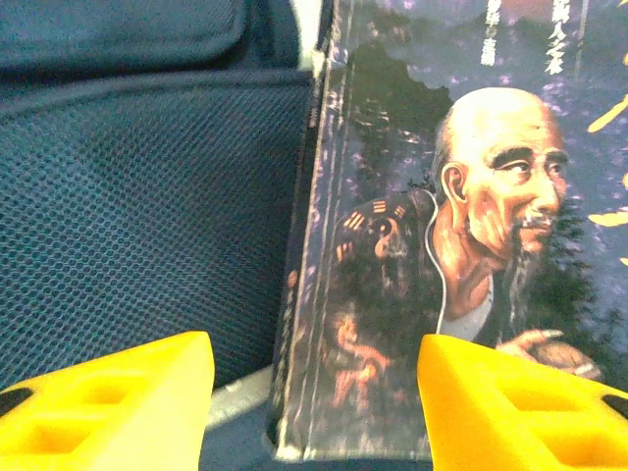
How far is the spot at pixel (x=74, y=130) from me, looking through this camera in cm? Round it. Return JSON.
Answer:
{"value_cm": 10}
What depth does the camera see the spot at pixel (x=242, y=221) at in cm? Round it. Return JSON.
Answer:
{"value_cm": 13}
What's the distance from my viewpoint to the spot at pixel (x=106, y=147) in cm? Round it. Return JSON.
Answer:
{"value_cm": 11}
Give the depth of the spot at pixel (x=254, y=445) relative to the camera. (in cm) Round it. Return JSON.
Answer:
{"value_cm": 12}
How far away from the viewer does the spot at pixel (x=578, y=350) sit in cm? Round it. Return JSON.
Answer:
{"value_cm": 12}
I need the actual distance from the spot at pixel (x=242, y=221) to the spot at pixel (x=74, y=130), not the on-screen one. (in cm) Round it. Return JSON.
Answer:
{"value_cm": 5}
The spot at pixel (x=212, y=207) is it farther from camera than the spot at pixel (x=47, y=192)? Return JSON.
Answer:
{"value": true}
